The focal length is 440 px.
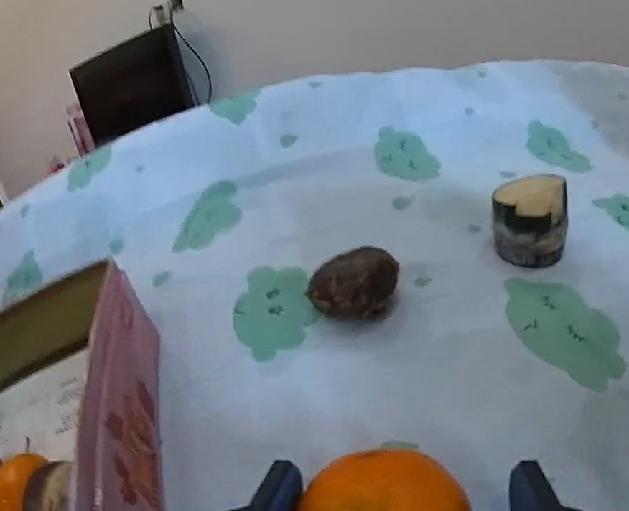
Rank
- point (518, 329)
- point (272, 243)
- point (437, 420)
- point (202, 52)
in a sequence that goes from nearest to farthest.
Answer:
point (437, 420) → point (518, 329) → point (272, 243) → point (202, 52)

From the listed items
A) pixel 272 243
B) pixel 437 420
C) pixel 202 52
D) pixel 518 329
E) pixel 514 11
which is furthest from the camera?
pixel 202 52

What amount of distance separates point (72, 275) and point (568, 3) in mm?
1250

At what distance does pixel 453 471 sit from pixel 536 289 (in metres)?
0.10

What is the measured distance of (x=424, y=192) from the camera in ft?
0.90

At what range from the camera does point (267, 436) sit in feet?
0.49

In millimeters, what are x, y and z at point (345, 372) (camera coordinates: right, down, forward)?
(12, 45, 167)

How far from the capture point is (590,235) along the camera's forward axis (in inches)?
8.22

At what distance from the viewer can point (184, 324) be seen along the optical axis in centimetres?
21.6

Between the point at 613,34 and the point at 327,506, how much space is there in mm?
1282

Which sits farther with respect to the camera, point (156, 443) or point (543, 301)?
point (543, 301)

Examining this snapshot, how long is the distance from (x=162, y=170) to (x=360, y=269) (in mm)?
219

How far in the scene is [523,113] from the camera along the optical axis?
0.32 m

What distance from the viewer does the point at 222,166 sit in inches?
12.93

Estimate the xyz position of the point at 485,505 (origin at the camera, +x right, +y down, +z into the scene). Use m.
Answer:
(0.050, 0.074, 0.108)

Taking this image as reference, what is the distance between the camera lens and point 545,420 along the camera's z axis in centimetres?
12.7

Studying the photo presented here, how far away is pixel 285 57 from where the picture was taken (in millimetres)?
1448

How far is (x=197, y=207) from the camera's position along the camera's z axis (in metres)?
0.32

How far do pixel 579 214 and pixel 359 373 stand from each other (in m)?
0.17

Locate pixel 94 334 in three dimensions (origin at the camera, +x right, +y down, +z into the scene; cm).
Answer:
(-8.2, 2.3, 14.5)

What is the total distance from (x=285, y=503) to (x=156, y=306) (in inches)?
6.63

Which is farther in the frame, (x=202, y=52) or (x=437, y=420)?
(x=202, y=52)

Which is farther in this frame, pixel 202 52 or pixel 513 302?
pixel 202 52
